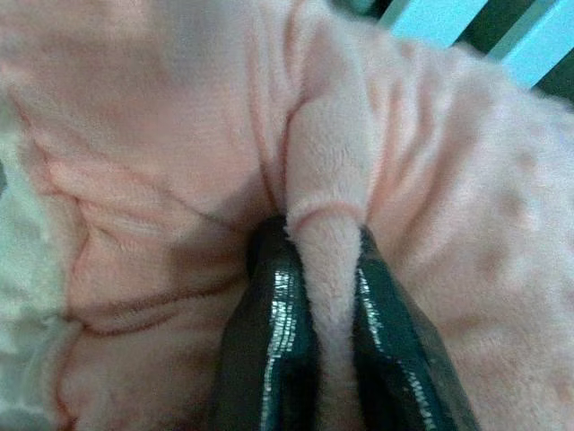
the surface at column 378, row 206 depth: 104 millimetres
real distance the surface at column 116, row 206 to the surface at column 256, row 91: 43 millimetres
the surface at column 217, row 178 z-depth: 88 millimetres
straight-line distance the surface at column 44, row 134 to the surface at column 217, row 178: 39 millimetres
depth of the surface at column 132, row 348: 85 millimetres
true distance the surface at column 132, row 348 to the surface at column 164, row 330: 8 millimetres
